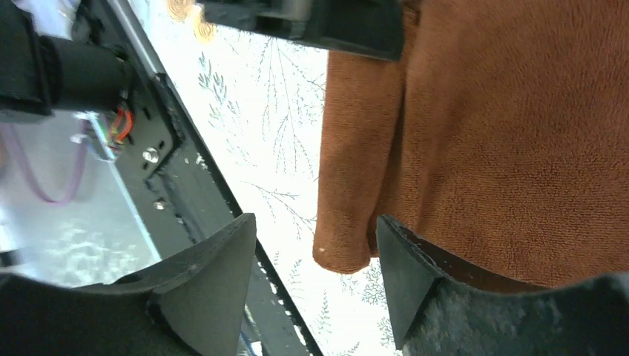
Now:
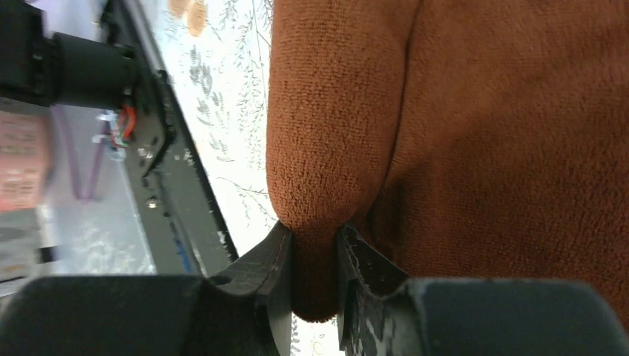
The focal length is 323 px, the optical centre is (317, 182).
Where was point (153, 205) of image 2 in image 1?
[161, 207]
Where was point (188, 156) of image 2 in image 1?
[200, 160]
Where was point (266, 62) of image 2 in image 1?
[289, 79]
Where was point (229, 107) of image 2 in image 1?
[248, 116]
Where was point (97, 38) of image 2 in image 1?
[70, 32]
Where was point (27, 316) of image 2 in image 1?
on the gripper
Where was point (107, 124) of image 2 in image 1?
[88, 123]
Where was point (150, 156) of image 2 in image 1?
[156, 159]
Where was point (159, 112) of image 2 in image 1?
[164, 116]
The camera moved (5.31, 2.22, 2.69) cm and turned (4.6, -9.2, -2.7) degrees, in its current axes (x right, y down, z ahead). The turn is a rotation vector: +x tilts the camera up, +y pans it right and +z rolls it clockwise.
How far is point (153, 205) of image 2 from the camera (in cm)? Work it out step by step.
Same point in image 1: (161, 207)
Lens distortion: small
With the camera's turn undone = (161, 207) rotated by (-4.6, 9.2, 2.7) degrees = (218, 225)
Parallax in x = 218 - 153 = 65 px
Pixels from centre = 218 - 317 = -99 px
Depth = (focal length × move right - pixels from centre × move ahead) / parallax = (323 × 5.31 - (-99) × 2.69) / 65 = (1715.13 - (-266.31)) / 65 = 1981.44 / 65 = 30.5 cm
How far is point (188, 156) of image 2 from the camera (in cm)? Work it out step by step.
Same point in image 1: (200, 160)
Lens distortion: small
With the camera's turn undone = (200, 160) rotated by (-4.6, 9.2, 2.7) degrees = (257, 182)
Parallax in x = 257 - 188 = 69 px
Pixels from centre = 257 - 317 = -60 px
Depth = (focal length × move right - pixels from centre × move ahead) / parallax = (323 × 5.31 - (-60) × 2.69) / 69 = (1715.13 - (-161.4)) / 69 = 1876.53 / 69 = 27.2 cm
